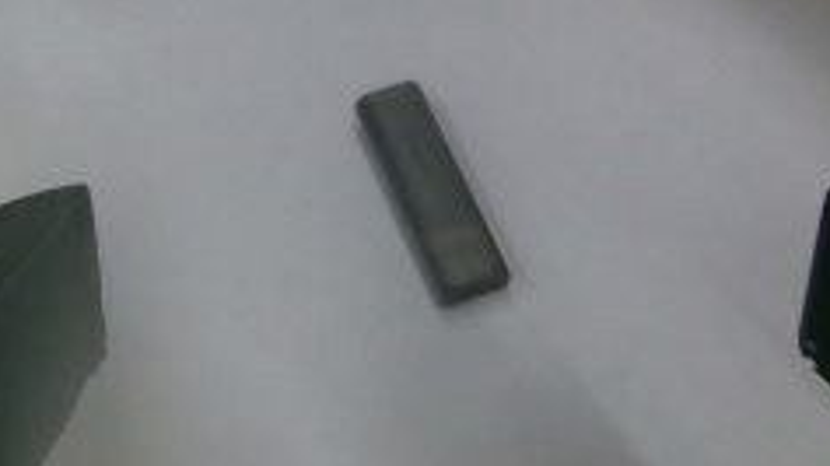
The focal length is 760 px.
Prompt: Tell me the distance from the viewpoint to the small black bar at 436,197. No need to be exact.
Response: approx. 18 centimeters

